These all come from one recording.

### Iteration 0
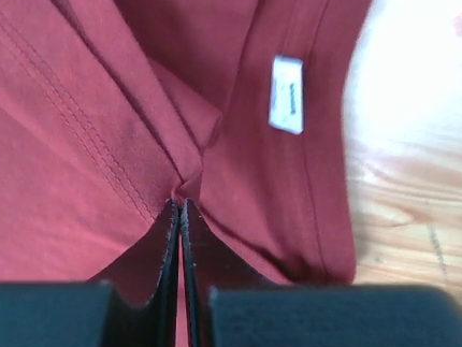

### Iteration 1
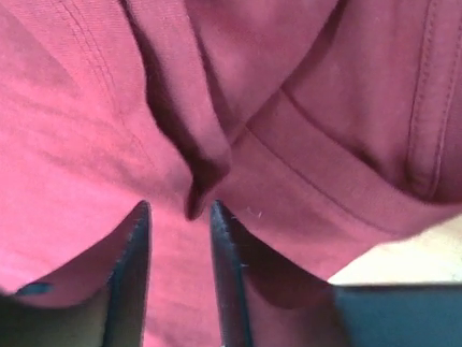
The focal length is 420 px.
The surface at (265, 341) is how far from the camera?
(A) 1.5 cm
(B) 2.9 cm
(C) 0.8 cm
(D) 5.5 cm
D
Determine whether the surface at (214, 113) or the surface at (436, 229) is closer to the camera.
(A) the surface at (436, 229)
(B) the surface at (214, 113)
B
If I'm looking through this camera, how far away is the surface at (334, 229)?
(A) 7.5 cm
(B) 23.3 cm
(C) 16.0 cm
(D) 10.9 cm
C
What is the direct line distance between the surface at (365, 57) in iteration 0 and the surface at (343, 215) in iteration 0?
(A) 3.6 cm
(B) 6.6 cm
B
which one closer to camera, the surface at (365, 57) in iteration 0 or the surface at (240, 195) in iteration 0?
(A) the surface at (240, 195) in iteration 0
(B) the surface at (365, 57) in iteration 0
B
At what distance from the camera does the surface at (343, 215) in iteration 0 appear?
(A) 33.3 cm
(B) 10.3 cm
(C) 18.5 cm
C
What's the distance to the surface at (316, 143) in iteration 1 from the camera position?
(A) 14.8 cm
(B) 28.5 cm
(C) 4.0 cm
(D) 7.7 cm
A
